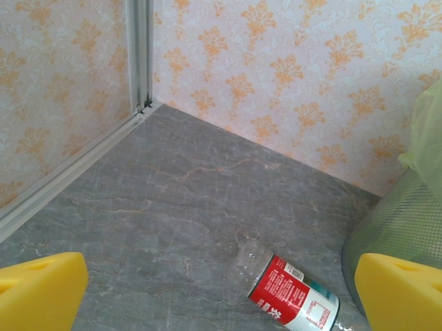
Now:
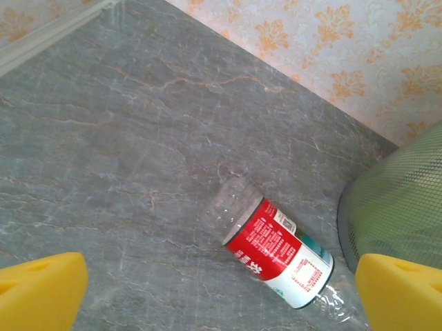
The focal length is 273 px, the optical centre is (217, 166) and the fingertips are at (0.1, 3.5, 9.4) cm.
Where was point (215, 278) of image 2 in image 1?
[245, 328]
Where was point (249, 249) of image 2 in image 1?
[268, 297]
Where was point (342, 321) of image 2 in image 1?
out of view
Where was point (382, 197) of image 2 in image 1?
[371, 243]
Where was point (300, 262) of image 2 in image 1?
[310, 303]
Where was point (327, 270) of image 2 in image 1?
[334, 309]
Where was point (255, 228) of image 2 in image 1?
[270, 279]
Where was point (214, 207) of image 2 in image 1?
[236, 265]
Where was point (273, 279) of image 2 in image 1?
[291, 321]
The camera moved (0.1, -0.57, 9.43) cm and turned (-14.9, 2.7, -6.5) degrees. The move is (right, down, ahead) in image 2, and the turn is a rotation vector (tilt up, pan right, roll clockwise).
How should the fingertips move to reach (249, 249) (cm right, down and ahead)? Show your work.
In image 1: (268, 297)
Lens distortion: small
Without the rotation = (268, 297) rotated by (14.9, -2.7, 6.5) degrees = (241, 221)
Shift in y = 221 - 249 = -28 px
Pixels from centre = 221 - 166 = 55 px
Depth = (focal length · move down - pixels from centre · move ahead) / shift = (273 · (-0.57) - 55 · 9.43) / (-28) = (-155.61 - 518.65) / (-28) = -674.26 / (-28) = 24.1 cm
Right of the camera = (x - centre x) · depth / focal length = (249 - 217) · 24.1 / 273 = 2.8 cm
Down from the camera = (y - centre y) · depth / focal length = (249 - 166) · 24.1 / 273 = 7.3 cm
Offset = (right, down, depth) - fingertips = (2.8, 7.3, 24.1) - (0.1, 3.5, 9.4) = (2.7, 3.8, 14.7) cm
Would the fingertips close on that exact spot? no
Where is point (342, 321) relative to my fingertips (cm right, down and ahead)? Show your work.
In image 1: out of view, so can't triangulate
Depth by eye ≈ 25.6 cm
Right of the camera ≈ 11.9 cm
Down from the camera ≈ 14.8 cm
Offset = (right, down, depth) - fingertips = (11.9, 14.8, 25.6) - (0.1, 3.5, 9.4) = (11.8, 11.3, 16.2) cm
Would the fingertips close on that exact spot? no
